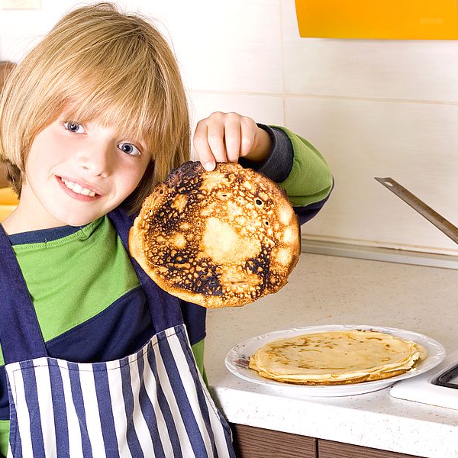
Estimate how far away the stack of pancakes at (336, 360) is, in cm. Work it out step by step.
Opposite edges: (248, 362), (425, 353)
Physical size ≈ 20.1 cm
Size in the image = √((425 − 248)² + (362 − 353)²) = 177 px
Focal length ≈ 1780 px
Distance from the camera = focal length × physical size / size in the image = 1780 × 20.1 / 177 = 202.1 cm
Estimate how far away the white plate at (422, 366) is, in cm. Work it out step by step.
Opposite edges: (224, 357), (445, 357)
Physical size ≈ 25.2 cm
Size in the image = 445 − 224 = 221 px
Distance from the camera = focal length × physical size / size in the image = 1780 × 25.2 / 221 = 203.0 cm
